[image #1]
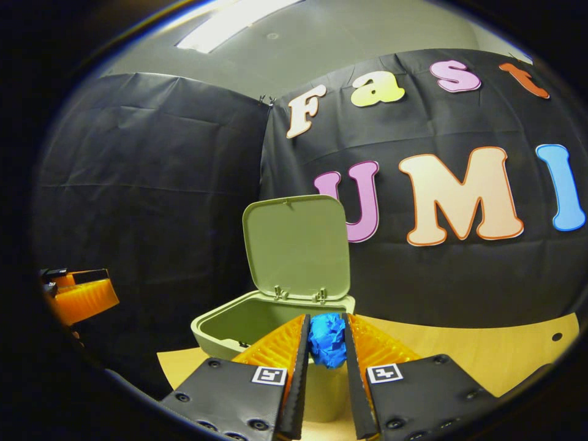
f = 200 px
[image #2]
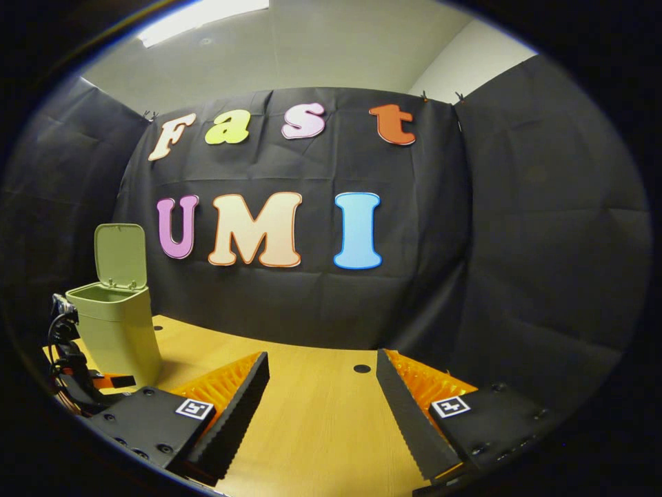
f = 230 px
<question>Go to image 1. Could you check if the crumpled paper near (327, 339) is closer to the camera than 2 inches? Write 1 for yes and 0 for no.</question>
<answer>0</answer>
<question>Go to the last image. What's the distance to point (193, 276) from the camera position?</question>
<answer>It's 31 inches away.</answer>
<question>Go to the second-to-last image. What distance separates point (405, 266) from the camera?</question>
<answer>I'd say 20 inches.</answer>
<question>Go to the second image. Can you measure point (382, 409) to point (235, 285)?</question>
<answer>Approximately 27 inches.</answer>
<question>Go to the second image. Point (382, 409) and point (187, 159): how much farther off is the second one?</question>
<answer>Something like 18 inches.</answer>
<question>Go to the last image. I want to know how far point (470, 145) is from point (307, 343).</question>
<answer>approx 46 inches</answer>
